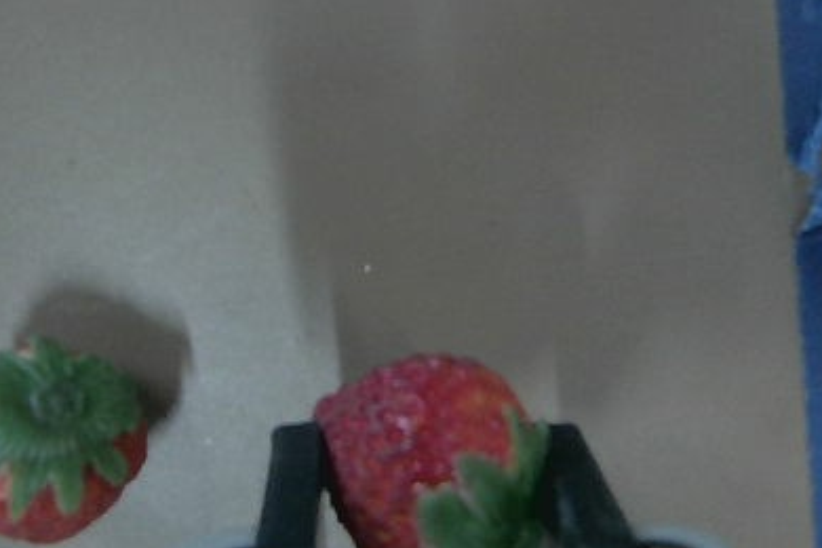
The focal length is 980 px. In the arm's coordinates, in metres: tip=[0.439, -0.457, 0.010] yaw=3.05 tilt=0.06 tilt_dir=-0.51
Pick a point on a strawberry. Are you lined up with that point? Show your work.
Strawberry: pixel (437, 447)
Where the gripper would land: (427, 485)
Error right in the picture ~ 0.002 m
Error up in the picture ~ 0.016 m
Picture right, in the arm's axes = (cos(yaw), sin(yaw)) = (cos(3.05), sin(3.05)) = (-0.996, 0.091)
Picture up, in the arm's axes = (-sin(yaw), cos(yaw)) = (-0.091, -0.996)
Move = error right * picture right + error up * picture up = 0.002 * (-0.996, 0.091) + 0.016 * (-0.091, -0.996) = (-0.003, -0.016) m
Goal = tip + move = (0.439, -0.457) + (-0.003, -0.016) = (0.436, -0.473) m
Length of the move = sqrt((-0.003)**2 + (-0.016)**2) = 0.016 m
Lined up (within 0.02 m)? 0.016 < 0.02, so yes
